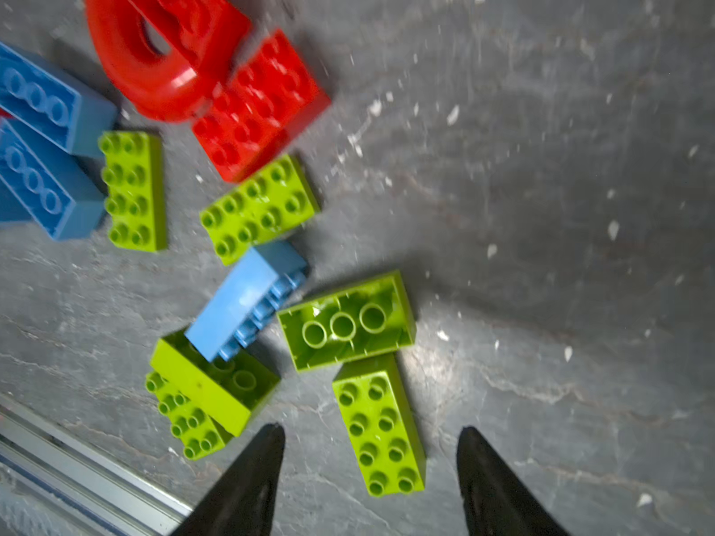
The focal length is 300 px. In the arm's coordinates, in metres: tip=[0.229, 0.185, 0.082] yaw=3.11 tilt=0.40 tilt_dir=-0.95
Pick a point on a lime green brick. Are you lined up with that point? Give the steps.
Lime green brick: at (131, 173)
Where the gripper would land: (400, 344)
Gap right in the image ≈ -0.154 m
Gap up in the image ≈ 0.089 m
Image right, in the arm's axes = (cos(yaw), sin(yaw)) = (cos(3.11), sin(3.11)) = (-1.000, 0.032)
Image up, in the arm's axes = (-sin(yaw), cos(yaw)) = (-0.032, -1.000)
Move = gap right * image right + gap up * image up = -0.154 * (-1.000, 0.032) + 0.089 * (-0.032, -1.000) = (0.151, -0.094) m
Goal = tip + move = (0.229, 0.185) + (0.151, -0.094) = (0.380, 0.091) m
Length of the move = sqrt(0.151^2 + (-0.094)^2) = 0.178 m
Lined up (within 0.02 m)? 0.178 >= 0.02, so no
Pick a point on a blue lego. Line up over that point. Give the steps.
Blue lego: at (253, 293)
Where the gripper would land: (400, 344)
Gap right in the image ≈ -0.067 m
Gap up in the image ≈ 0.032 m
Image right, in the arm's axes = (cos(yaw), sin(yaw)) = (cos(3.11), sin(3.11)) = (-1.000, 0.032)
Image up, in the arm's axes = (-sin(yaw), cos(yaw)) = (-0.032, -1.000)
Move = gap right * image right + gap up * image up = -0.067 * (-1.000, 0.032) + 0.032 * (-0.032, -1.000) = (0.066, -0.034) m
Goal = tip + move = (0.229, 0.185) + (0.066, -0.034) = (0.295, 0.151) m
Length of the move = sqrt(0.066^2 + (-0.034)^2) = 0.074 m
Lined up to begin with (within 0.02 m)? 0.074 >= 0.02, so no
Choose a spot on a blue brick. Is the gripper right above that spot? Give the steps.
Blue brick: at (56, 192)
Where the gripper would land: (400, 344)
Gap right in the image ≈ -0.201 m
Gap up in the image ≈ 0.080 m
Image right, in the arm's axes = (cos(yaw), sin(yaw)) = (cos(3.11), sin(3.11)) = (-1.000, 0.032)
Image up, in the arm's axes = (-sin(yaw), cos(yaw)) = (-0.032, -1.000)
Move = gap right * image right + gap up * image up = -0.201 * (-1.000, 0.032) + 0.080 * (-0.032, -1.000) = (0.198, -0.086) m
Goal = tip + move = (0.229, 0.185) + (0.198, -0.086) = (0.427, 0.099) m
Length of the move = sqrt(0.198^2 + (-0.086)^2) = 0.216 m
Lined up (within 0.02 m)? 0.216 >= 0.02, so no
